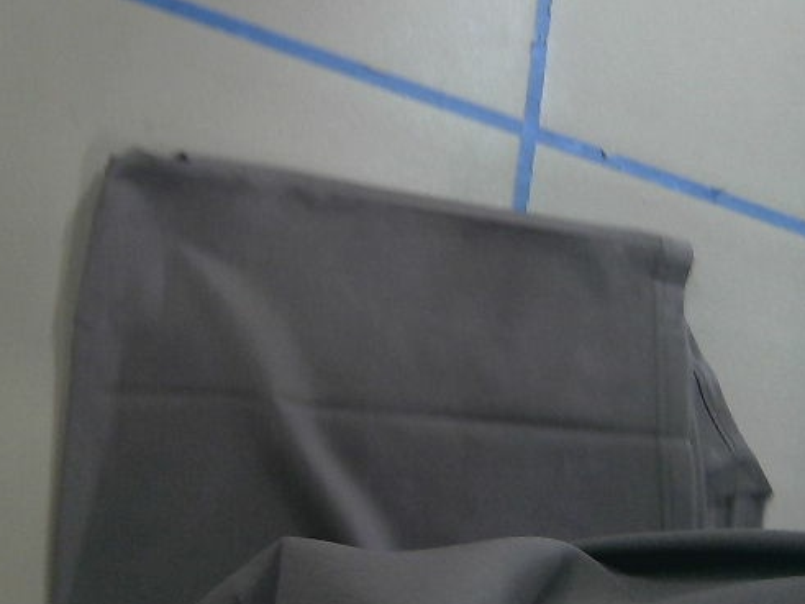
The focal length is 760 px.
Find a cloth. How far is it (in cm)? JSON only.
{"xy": [313, 356], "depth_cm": 36.7}
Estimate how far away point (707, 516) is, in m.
0.415
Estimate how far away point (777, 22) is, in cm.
52.0
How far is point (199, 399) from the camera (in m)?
0.347
